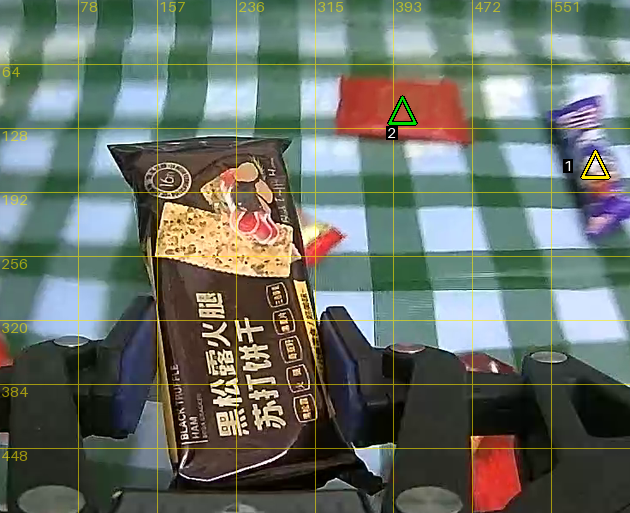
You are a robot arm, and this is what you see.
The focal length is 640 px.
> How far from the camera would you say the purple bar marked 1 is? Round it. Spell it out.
Thirty-four centimetres
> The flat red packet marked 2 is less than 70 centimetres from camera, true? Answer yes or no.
Yes
